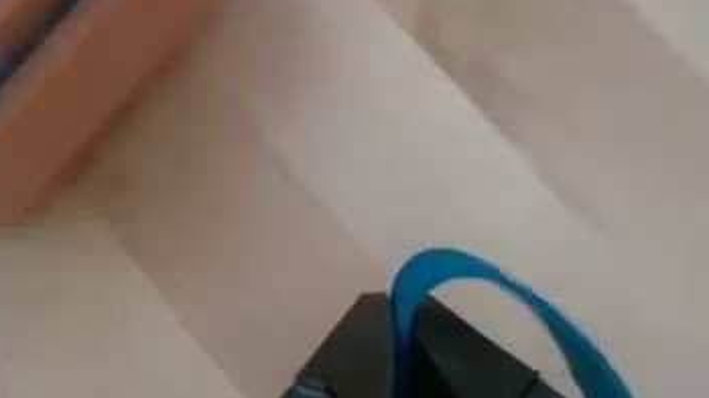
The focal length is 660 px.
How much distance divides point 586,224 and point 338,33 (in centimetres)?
8.3

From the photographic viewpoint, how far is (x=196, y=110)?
0.593 feet

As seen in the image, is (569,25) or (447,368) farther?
(569,25)

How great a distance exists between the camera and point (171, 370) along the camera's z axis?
171 millimetres

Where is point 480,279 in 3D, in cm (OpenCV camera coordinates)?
(3.2, 2.1, 16.9)

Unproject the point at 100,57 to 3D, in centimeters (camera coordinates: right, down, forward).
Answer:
(-5.6, -3.1, 14.6)

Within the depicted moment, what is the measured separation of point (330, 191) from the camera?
0.575ft

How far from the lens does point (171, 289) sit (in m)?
0.17

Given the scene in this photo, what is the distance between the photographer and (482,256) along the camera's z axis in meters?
0.17

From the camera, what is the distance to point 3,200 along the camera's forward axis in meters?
0.16

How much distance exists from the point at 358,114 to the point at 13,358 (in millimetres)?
114

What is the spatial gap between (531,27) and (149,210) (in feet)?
0.37

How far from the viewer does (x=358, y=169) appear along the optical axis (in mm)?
176

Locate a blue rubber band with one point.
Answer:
(502, 307)

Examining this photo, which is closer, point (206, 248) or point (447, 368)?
point (447, 368)

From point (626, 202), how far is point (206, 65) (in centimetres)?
11.7

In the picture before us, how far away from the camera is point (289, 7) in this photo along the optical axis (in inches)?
7.23
